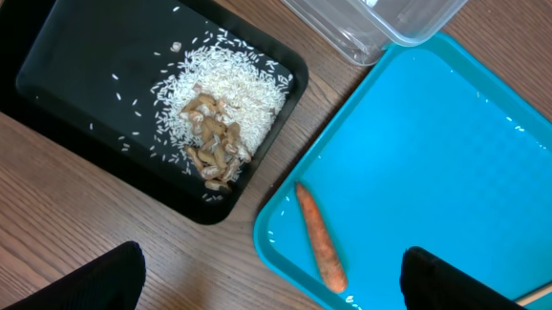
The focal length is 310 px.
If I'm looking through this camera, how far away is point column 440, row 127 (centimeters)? Around 33.5cm
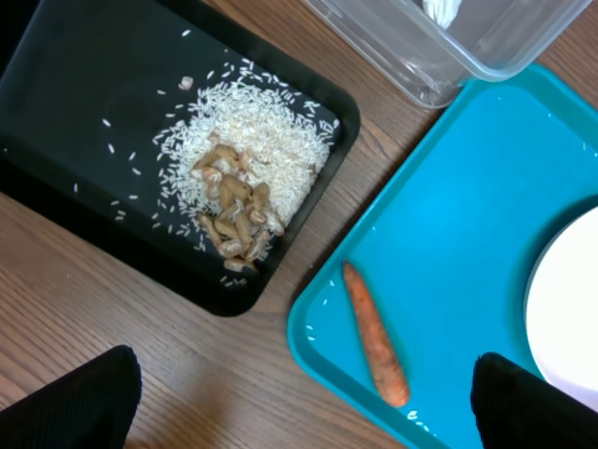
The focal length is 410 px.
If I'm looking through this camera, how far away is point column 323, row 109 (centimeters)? Around 31.8cm
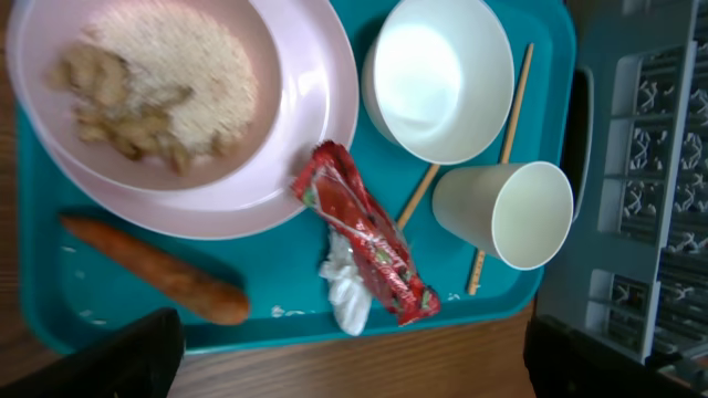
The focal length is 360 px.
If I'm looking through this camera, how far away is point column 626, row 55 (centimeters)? Around 30.4cm
